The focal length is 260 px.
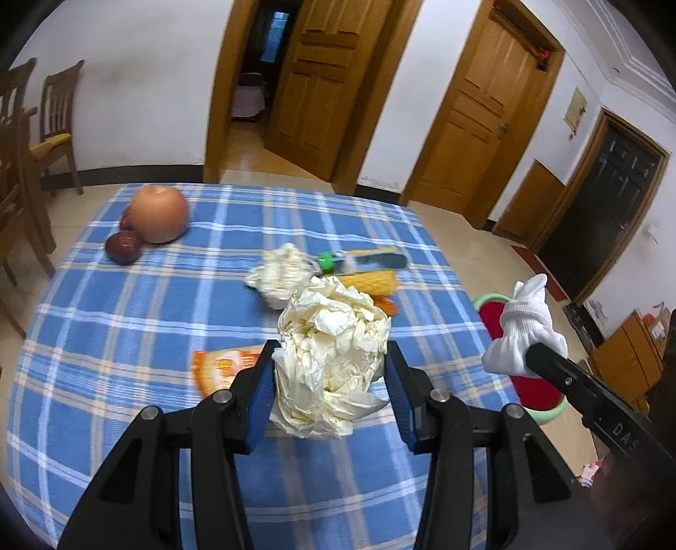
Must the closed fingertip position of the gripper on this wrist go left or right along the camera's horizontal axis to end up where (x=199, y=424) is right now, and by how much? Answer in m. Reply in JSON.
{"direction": "left", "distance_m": 0.039}

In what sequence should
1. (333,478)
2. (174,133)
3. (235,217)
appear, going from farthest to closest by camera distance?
(174,133) → (235,217) → (333,478)

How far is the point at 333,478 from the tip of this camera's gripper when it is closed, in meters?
0.108

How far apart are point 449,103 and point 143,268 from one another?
1.818 m

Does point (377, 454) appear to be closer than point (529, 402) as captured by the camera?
Yes

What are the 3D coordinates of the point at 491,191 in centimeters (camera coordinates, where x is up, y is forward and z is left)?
(79.0, 192.8, -140.0)

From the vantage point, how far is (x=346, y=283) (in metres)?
0.244

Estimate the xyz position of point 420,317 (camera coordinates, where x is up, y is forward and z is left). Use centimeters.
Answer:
(-4.3, 28.4, -9.8)

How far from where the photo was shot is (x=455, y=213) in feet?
7.257

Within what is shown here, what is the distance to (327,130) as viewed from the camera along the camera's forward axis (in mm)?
1637

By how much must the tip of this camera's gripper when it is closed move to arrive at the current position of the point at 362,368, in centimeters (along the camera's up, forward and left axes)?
(-0.1, -2.9, -1.2)

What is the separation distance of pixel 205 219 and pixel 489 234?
250.5 centimetres

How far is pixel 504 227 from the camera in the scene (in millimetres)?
2193

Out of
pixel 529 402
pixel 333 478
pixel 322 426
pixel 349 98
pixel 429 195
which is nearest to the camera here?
pixel 322 426

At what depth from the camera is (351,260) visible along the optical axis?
0.256 m

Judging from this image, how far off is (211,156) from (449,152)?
68.29 inches

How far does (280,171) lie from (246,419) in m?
1.985

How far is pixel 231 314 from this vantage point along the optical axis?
0.728 feet

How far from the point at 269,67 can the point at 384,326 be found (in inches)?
162.47

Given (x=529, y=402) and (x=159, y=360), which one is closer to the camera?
(x=159, y=360)

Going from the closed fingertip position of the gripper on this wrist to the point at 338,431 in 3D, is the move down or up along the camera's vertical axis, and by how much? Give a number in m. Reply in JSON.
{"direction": "down", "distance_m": 0.028}

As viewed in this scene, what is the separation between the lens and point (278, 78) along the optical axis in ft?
9.303

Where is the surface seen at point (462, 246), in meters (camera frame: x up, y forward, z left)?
(0.247, 1.757, -0.947)

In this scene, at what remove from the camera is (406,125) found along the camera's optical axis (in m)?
1.377

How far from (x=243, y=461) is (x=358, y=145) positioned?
1.620 metres

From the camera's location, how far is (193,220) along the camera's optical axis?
0.298 meters
